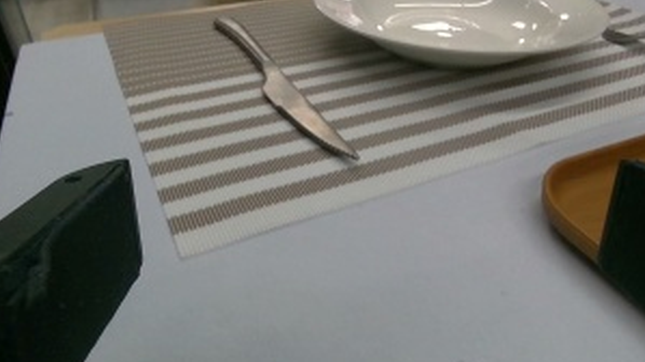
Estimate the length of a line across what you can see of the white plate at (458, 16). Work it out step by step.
Real span: about 19.7 cm
Opposite edges: (315, 2), (602, 28)
Apparent span = sqrt((602 - 315)^2 + (28 - 2)^2) = 288 px
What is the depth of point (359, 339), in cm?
16.0
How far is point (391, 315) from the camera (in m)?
0.168
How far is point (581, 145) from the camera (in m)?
0.257
